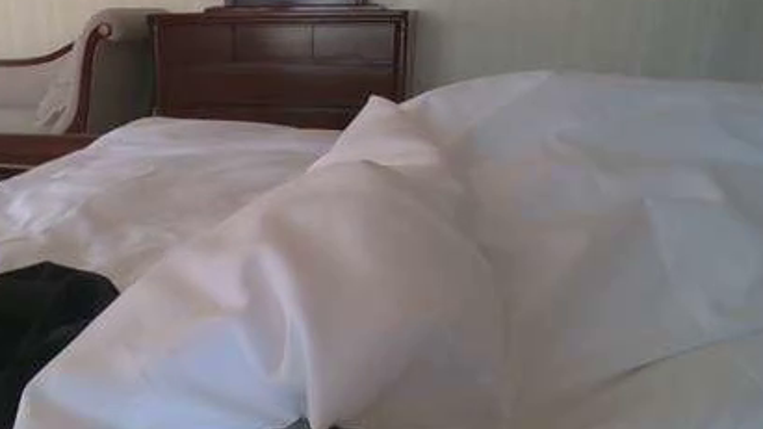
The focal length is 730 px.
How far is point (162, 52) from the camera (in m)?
3.257
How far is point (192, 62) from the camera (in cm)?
323.6
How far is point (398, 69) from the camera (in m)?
3.030
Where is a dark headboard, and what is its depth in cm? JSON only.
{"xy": [297, 65], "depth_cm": 312.4}
